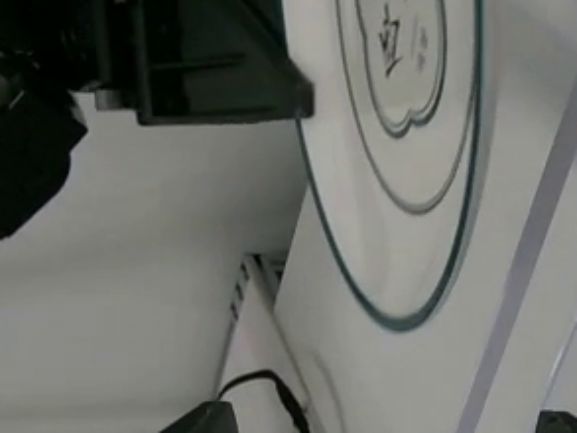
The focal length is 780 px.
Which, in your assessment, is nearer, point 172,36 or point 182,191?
point 172,36

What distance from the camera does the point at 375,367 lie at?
607 mm

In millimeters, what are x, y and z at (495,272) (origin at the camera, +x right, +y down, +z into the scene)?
(128, 34, 470)

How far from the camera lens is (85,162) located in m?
0.822

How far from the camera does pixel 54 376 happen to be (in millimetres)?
963

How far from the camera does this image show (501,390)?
458 millimetres

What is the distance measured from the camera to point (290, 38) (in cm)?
30.3

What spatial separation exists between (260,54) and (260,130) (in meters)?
0.534

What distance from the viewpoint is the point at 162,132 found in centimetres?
81.8

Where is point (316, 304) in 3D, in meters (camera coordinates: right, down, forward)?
(0.026, 0.082, 0.719)

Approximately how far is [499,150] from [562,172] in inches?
2.45

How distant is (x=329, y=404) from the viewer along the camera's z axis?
2.230 feet

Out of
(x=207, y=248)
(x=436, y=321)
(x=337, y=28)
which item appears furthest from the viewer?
(x=207, y=248)

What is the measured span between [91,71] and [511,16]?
9.68 inches

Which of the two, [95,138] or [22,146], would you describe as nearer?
[22,146]

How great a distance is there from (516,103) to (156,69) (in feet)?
0.737

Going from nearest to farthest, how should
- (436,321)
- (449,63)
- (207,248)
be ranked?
(449,63) → (436,321) → (207,248)

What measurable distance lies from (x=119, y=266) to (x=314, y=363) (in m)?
0.289

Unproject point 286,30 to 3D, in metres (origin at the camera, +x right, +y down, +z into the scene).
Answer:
(0.000, -0.070, 0.307)

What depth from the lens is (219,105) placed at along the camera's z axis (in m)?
0.334

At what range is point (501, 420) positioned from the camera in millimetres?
455

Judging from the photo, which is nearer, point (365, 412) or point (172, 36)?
point (172, 36)

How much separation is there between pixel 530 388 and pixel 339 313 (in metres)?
0.259
